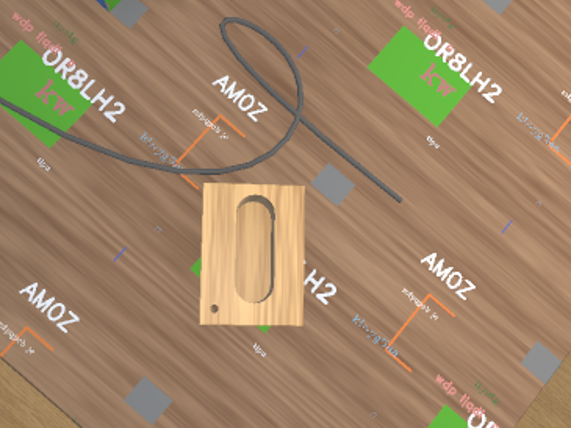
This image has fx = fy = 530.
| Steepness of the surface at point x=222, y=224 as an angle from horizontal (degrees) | 0 |
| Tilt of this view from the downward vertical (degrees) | 11 |
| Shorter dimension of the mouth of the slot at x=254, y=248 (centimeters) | 2.3 |
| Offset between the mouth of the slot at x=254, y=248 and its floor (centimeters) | 2.4 |
